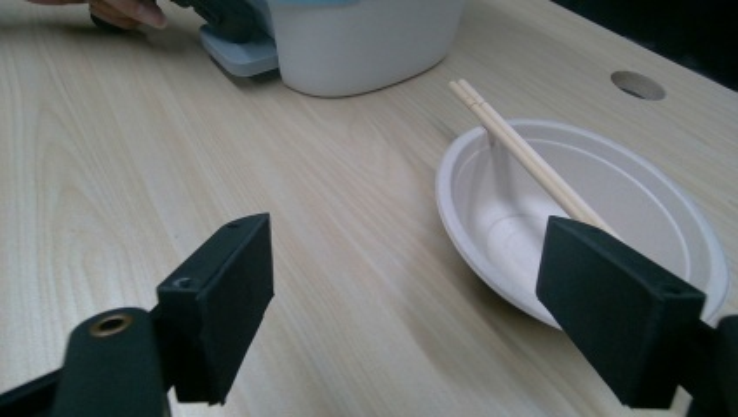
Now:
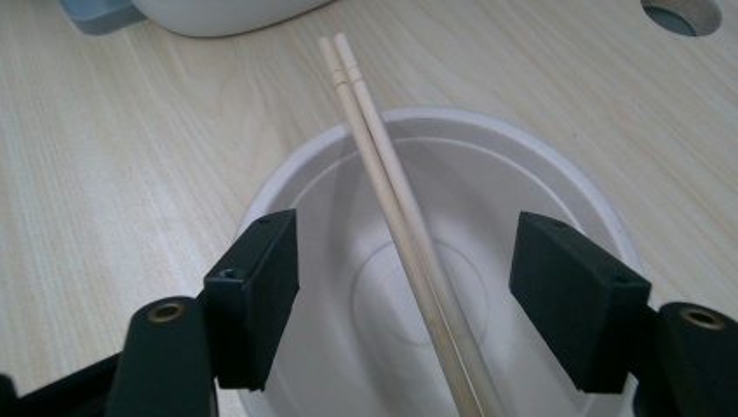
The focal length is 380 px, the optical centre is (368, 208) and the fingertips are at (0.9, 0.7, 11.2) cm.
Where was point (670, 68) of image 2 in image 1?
[645, 117]
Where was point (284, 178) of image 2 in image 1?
[452, 160]
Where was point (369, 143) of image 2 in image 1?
[507, 135]
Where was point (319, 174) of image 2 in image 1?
[467, 160]
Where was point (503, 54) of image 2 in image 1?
[536, 109]
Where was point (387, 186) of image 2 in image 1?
[531, 161]
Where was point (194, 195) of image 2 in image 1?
[350, 193]
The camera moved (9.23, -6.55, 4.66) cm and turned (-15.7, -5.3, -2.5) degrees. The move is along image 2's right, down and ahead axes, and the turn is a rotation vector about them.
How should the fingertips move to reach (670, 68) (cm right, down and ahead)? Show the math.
Match in image 1: (645, 117)
Lens distortion: small
With the camera's turn undone = (645, 117) rotated by (15.7, 5.3, 2.5) degrees = (747, -1)
Shift in x = 747 - 670 = 77 px
Pixels from centre = 747 - 368 = 379 px
Depth = (focal length · move right - pixels from centre · move ahead) / shift = (380 · 9.23 - 379 · 4.66) / 77 = (3507.4 - 1766.14) / 77 = 1741.26 / 77 = 22.6 cm
Right of the camera ≈ 18.2 cm
Down from the camera ≈ -8.4 cm
Offset = (right, down, depth) - fingertips = (18.2, -8.4, 22.6) - (0.9, 0.7, 11.2) = (17.3, -9.1, 11.4) cm
Between the fingers? no
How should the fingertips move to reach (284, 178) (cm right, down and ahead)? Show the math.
Match in image 1: (452, 160)
Lens distortion: small
With the camera's turn undone = (452, 160) rotated by (15.7, 5.3, 2.5) degrees = (503, 50)
Shift in x = 503 - 284 = 219 px
Pixels from centre = 503 - 368 = 135 px
Depth = (focal length · move right - pixels from centre · move ahead) / shift = (380 · 9.23 - 135 · 4.66) / 219 = (3507.4 - 629.1) / 219 = 2878.3 / 219 = 13.1 cm
Right of the camera = (x - centre x) · depth / focal length = (284 - 368) · 13.1 / 380 = -2.9 cm
Down from the camera = (y - centre y) · depth / focal length = (178 - 208) · 13.1 / 380 = -1.0 cm
Offset = (right, down, depth) - fingertips = (-2.9, -1.0, 13.1) - (0.9, 0.7, 11.2) = (-3.8, -1.7, 1.9) cm
Between the fingers? no
